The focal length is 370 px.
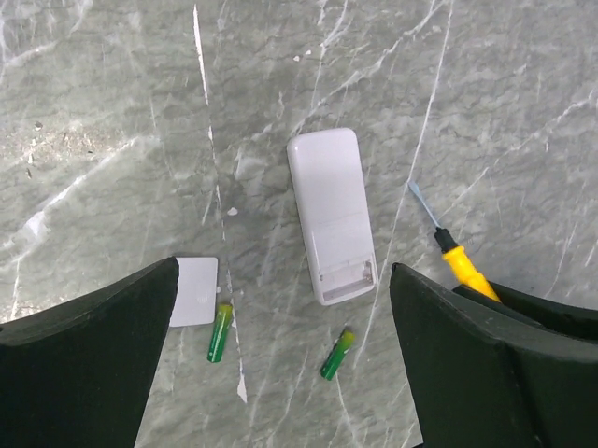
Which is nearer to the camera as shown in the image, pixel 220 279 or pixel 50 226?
pixel 50 226

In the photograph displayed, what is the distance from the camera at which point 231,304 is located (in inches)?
10.68

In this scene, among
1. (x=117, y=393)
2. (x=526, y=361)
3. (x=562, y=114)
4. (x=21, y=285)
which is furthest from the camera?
(x=562, y=114)

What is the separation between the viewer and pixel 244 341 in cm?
28.0

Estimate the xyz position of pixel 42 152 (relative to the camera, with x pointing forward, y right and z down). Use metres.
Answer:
(0.218, -0.154, -0.045)

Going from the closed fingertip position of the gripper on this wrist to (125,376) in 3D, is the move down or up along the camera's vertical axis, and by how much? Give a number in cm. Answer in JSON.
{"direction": "down", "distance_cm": 2.6}

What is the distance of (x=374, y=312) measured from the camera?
32.0 centimetres

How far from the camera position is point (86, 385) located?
0.282 feet

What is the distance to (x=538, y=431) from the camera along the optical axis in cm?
6.2

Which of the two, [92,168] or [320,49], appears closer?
[92,168]

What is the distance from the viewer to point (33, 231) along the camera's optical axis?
222mm

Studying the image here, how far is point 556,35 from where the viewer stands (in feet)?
1.173

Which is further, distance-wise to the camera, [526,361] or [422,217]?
[422,217]

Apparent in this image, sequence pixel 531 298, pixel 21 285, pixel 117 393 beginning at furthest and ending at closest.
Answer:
pixel 531 298 > pixel 21 285 > pixel 117 393

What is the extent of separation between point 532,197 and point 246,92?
308 mm

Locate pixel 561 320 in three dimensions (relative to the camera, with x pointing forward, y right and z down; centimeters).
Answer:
(25.2, 18.4, 6.6)

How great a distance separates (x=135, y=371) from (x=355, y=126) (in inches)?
9.38

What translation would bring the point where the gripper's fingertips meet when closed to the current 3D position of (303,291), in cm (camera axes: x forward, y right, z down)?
(14.3, 1.0, 3.5)

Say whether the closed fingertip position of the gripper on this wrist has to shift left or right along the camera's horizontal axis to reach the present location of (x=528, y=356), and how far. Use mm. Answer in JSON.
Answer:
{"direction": "right", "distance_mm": 45}

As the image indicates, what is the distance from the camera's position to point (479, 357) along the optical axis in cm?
7.6

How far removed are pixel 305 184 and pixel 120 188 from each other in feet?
0.405

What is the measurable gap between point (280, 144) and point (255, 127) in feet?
0.073

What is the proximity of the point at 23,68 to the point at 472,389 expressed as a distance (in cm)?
26.9

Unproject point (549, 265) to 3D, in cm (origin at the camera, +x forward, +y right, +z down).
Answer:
(39.7, 27.6, 4.3)

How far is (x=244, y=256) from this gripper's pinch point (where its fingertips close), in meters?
0.127

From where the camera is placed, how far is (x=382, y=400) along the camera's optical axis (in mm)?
336

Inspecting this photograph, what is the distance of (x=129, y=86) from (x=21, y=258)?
12.5 centimetres
